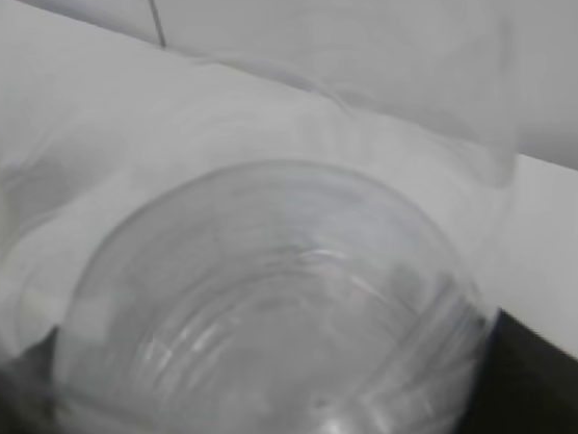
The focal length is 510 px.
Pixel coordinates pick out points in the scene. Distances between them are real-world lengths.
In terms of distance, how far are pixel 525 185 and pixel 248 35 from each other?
8.89 inches

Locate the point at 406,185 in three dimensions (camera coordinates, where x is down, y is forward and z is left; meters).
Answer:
(-0.017, 0.274, -0.064)

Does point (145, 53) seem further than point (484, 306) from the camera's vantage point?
Yes

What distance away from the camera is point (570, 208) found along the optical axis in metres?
0.246

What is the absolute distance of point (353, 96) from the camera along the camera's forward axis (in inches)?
13.56

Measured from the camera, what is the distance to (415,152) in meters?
0.295

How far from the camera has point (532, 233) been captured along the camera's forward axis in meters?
0.238

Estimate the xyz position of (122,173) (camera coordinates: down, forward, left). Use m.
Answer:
(-0.027, 0.311, 0.102)

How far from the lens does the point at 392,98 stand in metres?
0.332

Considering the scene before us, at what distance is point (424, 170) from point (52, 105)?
10.96 inches

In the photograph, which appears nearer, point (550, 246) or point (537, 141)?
point (550, 246)

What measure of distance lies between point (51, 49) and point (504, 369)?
483 mm

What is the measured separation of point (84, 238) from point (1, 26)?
0.366 meters

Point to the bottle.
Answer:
(265, 303)

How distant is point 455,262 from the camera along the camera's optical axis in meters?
0.232

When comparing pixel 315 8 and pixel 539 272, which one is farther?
pixel 315 8

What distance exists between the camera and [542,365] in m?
0.078

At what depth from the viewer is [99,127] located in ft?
1.154
